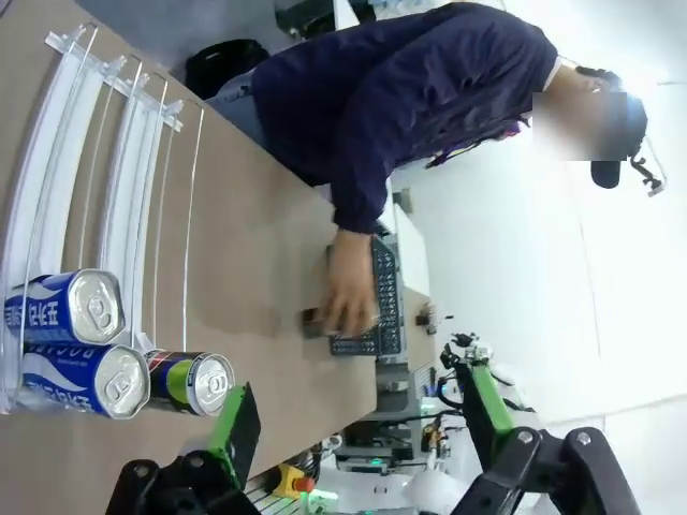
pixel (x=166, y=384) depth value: 30 centimetres
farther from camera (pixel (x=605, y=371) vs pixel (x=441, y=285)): pixel (x=441, y=285)
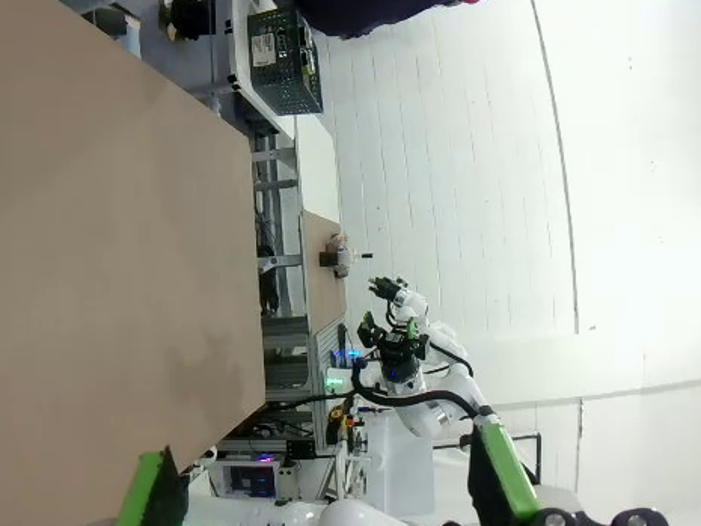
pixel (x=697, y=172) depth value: 371 centimetres
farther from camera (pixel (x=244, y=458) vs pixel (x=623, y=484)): pixel (x=623, y=484)
